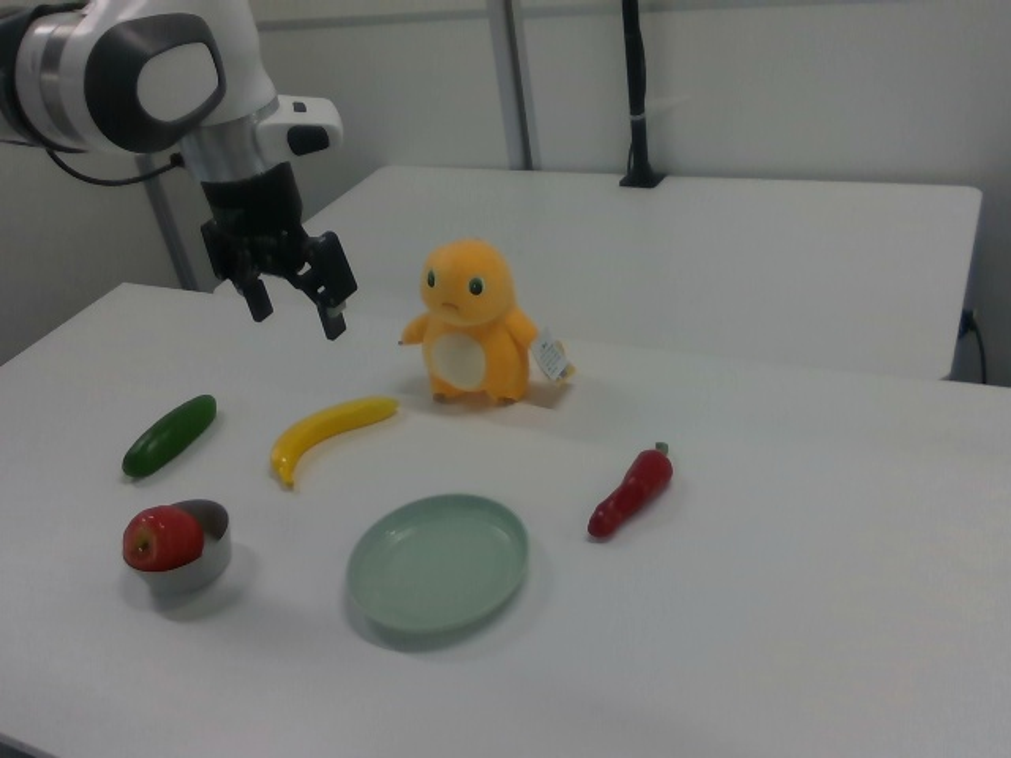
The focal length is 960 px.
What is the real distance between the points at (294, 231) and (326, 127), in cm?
9.7
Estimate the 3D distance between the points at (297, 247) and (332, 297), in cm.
5.2
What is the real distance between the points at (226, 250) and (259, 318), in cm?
7.2
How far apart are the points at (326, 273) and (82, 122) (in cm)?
22.9
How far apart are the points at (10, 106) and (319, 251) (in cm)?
24.8
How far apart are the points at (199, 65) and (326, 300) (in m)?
0.23
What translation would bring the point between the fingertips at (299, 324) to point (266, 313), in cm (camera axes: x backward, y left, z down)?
-2.0, 3.6, -1.2
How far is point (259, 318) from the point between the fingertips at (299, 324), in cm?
4.4
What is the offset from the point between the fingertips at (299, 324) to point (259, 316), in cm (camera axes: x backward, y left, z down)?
-1.4, 4.1, -0.8
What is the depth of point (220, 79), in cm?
69.6
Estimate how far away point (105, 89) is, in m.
0.63
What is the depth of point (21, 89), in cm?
66.2
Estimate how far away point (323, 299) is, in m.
0.84
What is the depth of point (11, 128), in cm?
69.4
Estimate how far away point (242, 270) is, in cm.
86.7
